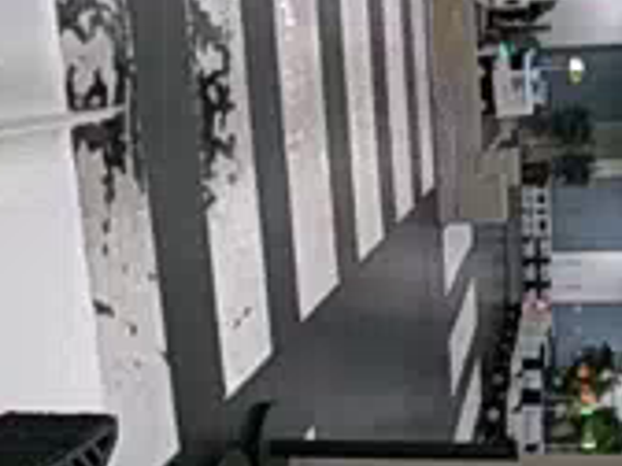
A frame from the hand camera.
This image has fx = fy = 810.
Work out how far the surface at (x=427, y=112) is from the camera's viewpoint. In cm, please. Around 620.7cm.
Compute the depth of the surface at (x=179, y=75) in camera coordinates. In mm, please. Around 2348mm.
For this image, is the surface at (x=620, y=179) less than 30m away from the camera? Yes.
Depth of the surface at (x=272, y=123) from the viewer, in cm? Around 303.7cm.
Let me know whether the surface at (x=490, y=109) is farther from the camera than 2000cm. No.
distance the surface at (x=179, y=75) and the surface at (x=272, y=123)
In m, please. Around 0.728m.
